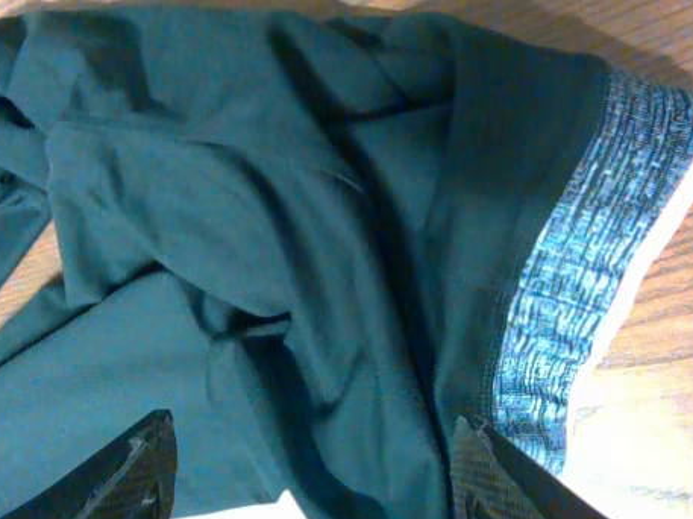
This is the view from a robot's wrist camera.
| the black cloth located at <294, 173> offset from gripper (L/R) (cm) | left 0.9 |
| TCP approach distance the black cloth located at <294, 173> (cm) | 12.7 |
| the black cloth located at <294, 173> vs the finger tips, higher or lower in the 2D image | higher |
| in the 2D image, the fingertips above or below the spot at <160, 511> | above |
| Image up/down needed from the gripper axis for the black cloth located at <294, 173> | up |
